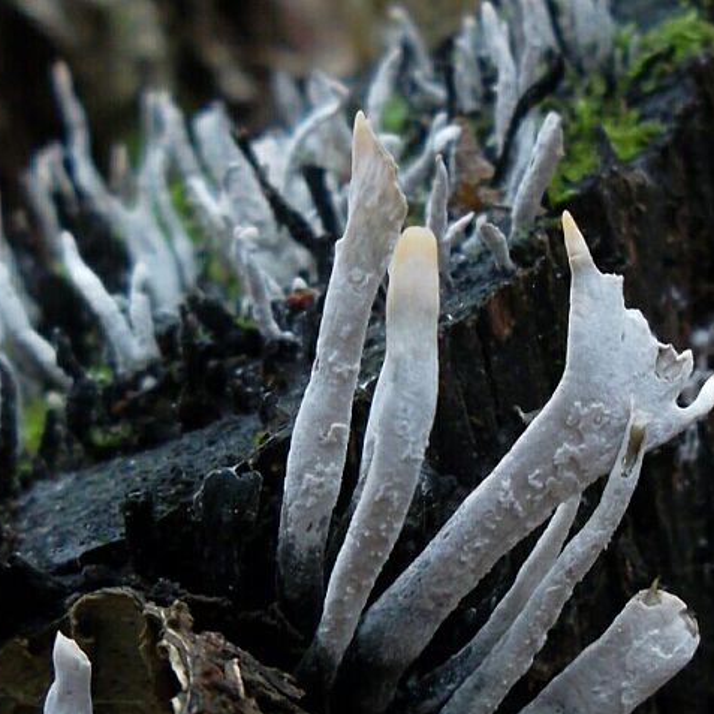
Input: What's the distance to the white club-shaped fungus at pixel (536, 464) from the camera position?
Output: 0.141 m
